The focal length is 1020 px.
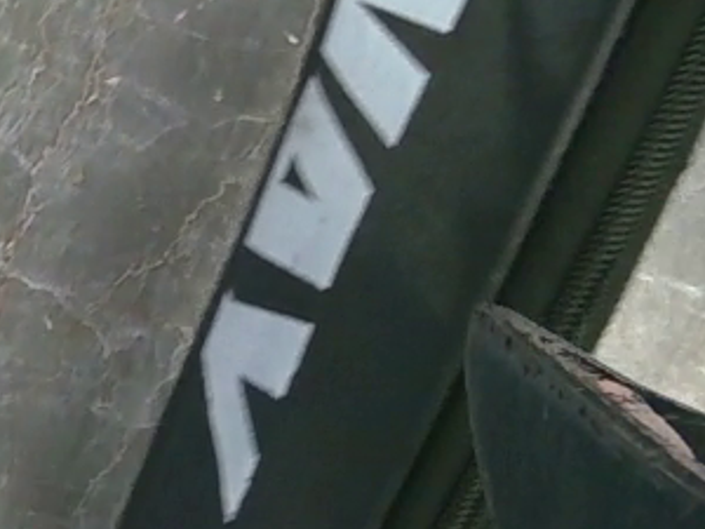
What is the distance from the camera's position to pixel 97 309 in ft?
1.006

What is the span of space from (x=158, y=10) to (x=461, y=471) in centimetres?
20.2

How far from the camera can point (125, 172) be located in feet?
1.021

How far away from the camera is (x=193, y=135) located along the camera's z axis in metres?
0.316

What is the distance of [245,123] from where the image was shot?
31.9 cm

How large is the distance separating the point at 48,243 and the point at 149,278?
3.3 cm

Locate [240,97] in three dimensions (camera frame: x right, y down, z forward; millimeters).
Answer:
(-36, -53, 320)

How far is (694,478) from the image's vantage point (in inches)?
3.62

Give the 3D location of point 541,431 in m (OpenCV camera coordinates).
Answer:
(0.021, 0.019, 0.123)

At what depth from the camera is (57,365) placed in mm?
303

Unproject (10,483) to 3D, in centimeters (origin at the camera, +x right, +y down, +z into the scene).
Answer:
(-10.3, 6.6, 29.8)

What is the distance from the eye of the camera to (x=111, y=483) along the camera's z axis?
0.995ft

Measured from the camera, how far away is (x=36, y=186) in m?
0.306

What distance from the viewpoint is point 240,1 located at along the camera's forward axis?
1.056 feet
